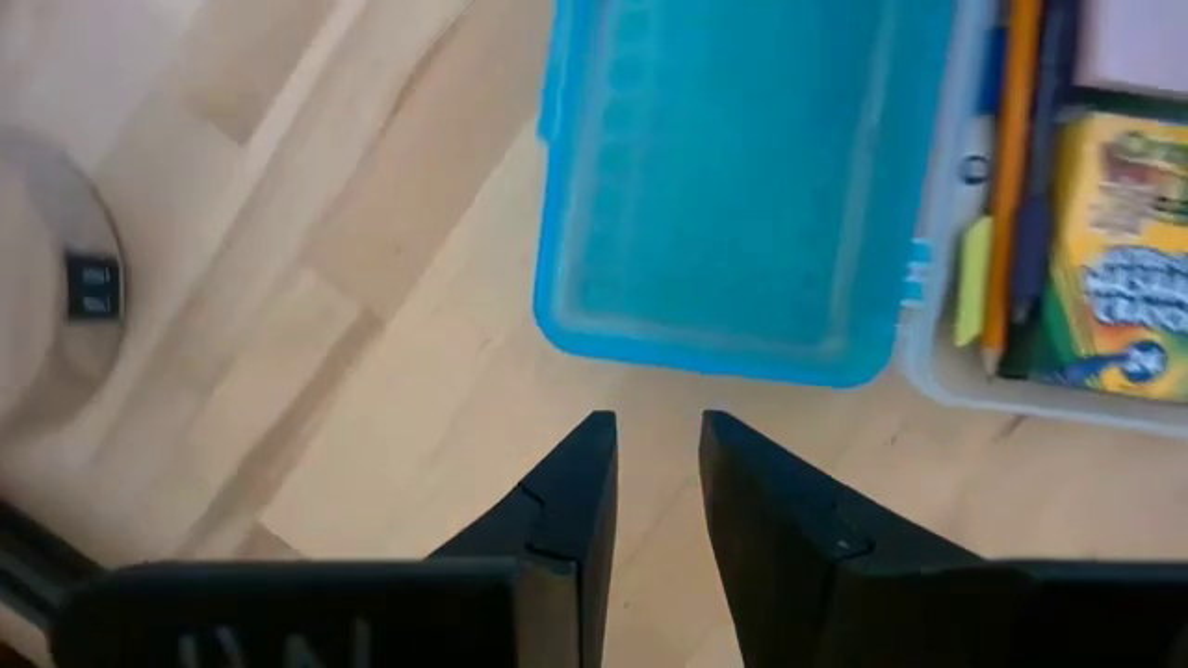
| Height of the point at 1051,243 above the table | 1.1 in |
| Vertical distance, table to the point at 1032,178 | 1.0 in |
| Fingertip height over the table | 5.7 in |
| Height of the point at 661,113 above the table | 0.0 in |
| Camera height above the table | 9.9 in |
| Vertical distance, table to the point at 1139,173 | 1.2 in |
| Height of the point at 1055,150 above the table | 0.8 in |
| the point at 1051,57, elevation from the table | 0.7 in |
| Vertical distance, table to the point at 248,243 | 0.0 in |
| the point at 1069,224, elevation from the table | 1.2 in |
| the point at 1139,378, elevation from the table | 1.3 in |
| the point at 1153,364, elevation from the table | 1.3 in |
